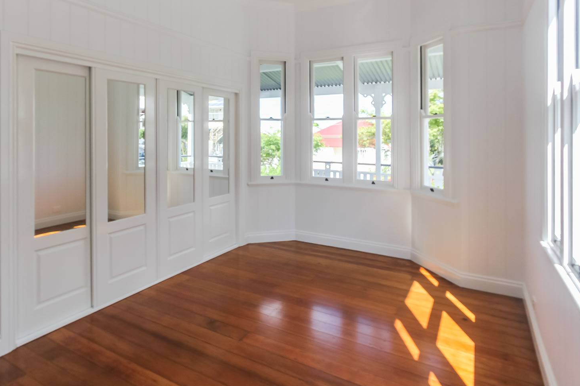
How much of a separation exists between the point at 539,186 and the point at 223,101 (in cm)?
367

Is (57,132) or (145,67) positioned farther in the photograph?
(145,67)

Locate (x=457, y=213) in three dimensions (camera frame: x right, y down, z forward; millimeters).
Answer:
(1739, 218, 4115)

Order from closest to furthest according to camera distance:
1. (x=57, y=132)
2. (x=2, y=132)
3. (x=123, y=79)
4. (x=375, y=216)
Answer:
(x=2, y=132), (x=57, y=132), (x=123, y=79), (x=375, y=216)

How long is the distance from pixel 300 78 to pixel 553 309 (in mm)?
4326

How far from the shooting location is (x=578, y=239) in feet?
6.54

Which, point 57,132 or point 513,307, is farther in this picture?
point 513,307

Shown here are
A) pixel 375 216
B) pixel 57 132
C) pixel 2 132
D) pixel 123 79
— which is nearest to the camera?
pixel 2 132

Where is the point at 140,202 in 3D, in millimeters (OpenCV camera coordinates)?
(-1502, 97, 3732)

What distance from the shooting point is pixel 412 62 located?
4805mm

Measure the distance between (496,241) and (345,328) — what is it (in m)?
1.90

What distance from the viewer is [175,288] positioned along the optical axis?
12.6 ft

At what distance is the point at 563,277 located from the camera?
6.42 ft

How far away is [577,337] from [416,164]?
3297mm

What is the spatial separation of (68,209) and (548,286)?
3.47 meters

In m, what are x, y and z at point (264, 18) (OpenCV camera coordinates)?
(-0.38, -2.48, 5.53)

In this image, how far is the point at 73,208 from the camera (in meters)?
3.07

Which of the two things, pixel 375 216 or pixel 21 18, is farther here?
pixel 375 216

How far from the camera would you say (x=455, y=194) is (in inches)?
163

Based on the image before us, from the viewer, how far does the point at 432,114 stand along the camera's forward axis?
4558 mm

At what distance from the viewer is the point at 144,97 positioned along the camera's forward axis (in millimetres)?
3725

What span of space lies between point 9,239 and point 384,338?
283 centimetres

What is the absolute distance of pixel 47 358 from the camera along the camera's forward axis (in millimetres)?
2489
